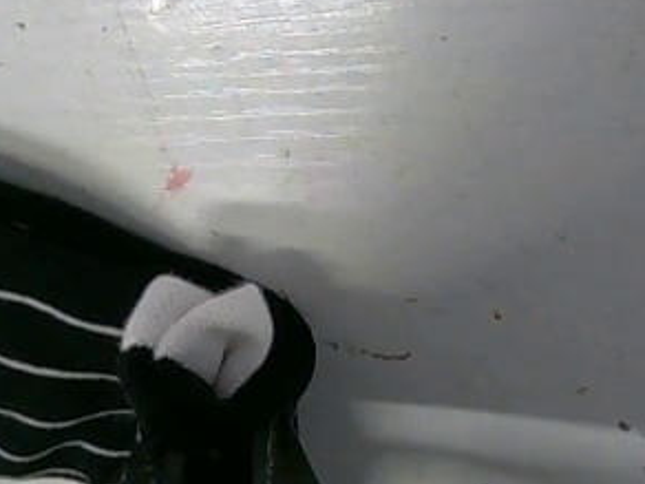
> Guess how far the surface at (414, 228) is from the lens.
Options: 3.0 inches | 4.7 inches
4.7 inches
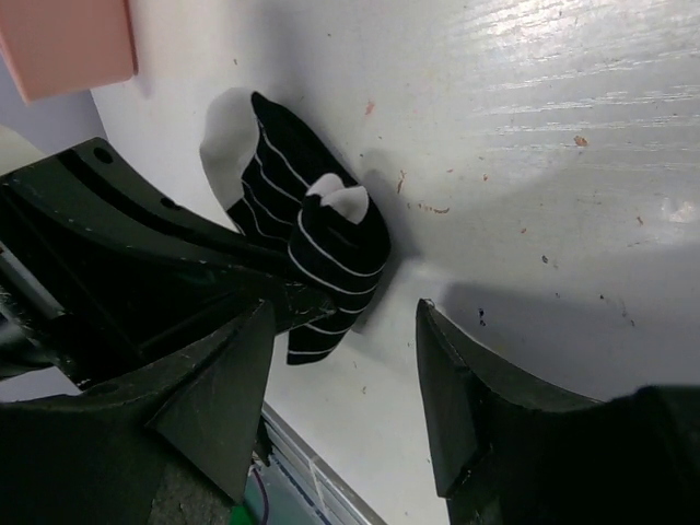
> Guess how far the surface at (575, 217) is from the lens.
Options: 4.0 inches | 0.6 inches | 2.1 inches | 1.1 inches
4.0 inches
